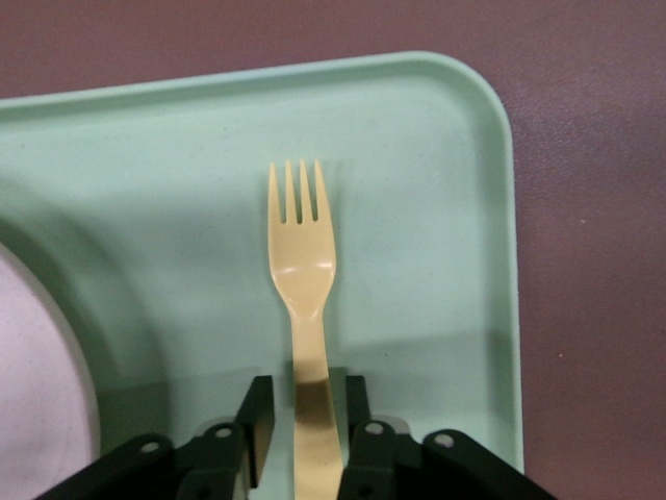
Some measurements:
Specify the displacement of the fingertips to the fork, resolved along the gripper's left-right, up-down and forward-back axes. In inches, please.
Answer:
left 0.1in, then up 2.5in, then back 0.2in
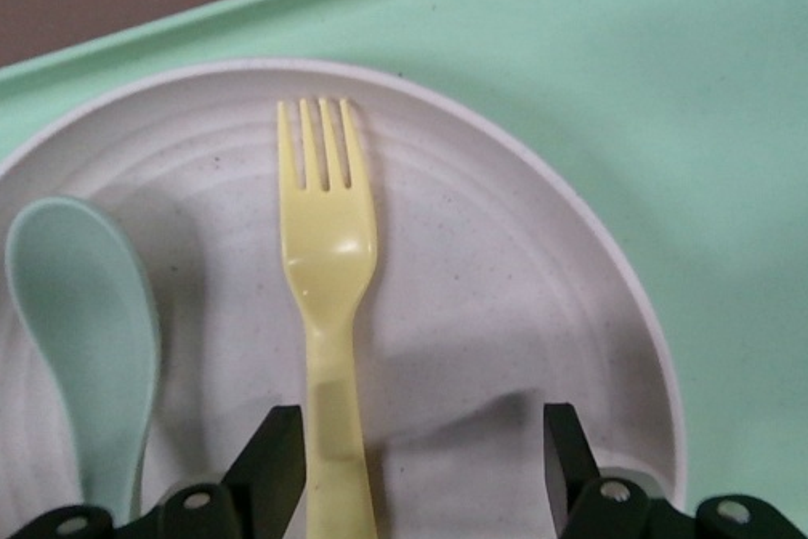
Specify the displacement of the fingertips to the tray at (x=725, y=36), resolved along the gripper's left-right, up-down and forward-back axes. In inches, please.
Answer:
right 3.2in, then up 4.1in, then forward 0.5in
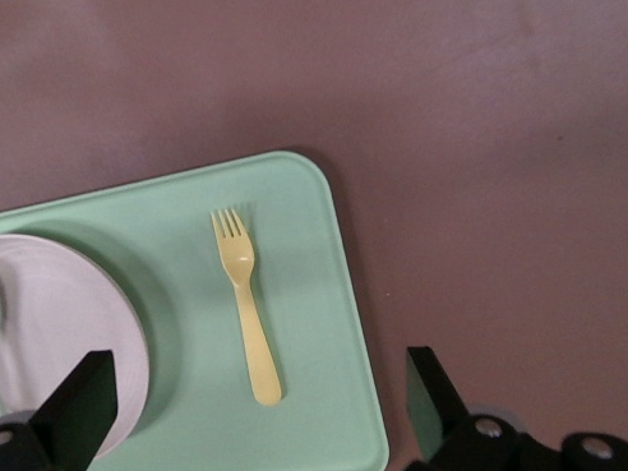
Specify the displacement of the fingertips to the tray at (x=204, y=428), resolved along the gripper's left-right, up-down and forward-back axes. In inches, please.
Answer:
left 2.3in, then down 6.7in, then forward 8.4in
